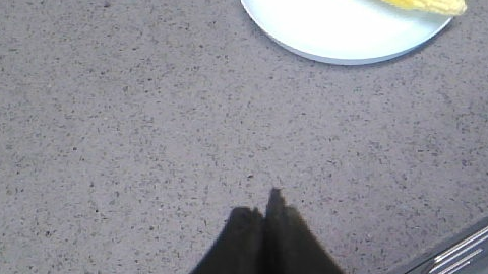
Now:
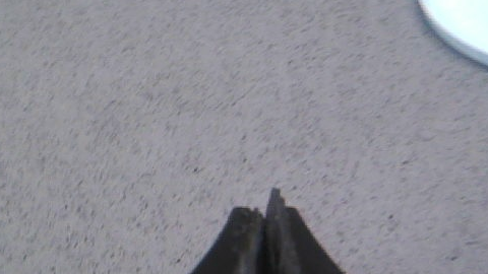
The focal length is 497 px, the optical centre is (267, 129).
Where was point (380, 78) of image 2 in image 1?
[217, 90]
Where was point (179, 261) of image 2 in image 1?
out of view
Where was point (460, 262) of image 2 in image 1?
hidden
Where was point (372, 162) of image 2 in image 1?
[220, 183]
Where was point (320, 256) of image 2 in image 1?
on the gripper
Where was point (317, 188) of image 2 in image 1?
[172, 222]
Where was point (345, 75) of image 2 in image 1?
[183, 93]
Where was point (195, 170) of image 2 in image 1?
[48, 232]
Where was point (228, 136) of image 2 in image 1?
[75, 186]
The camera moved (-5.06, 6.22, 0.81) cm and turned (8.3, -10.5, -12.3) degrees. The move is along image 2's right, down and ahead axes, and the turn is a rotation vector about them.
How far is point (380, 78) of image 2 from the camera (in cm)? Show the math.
In image 1: (217, 90)
Lens distortion: small
Without the rotation = (217, 90) rotated by (-8.3, 10.5, 12.3) degrees = (310, 162)
Parallax in y = 162 - 78 = 84 px
Pixels from centre = 162 - 129 = 33 px
Depth = (focal length * move down - pixels from centre * move ahead) / parallax = (497 * 6.22 - 33 * 0.81) / 84 = (3091.34 - 26.73) / 84 = 3064.61 / 84 = 36.5 cm
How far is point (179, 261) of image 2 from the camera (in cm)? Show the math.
In image 1: out of view, so can't triangulate
Depth: about 29.0 cm
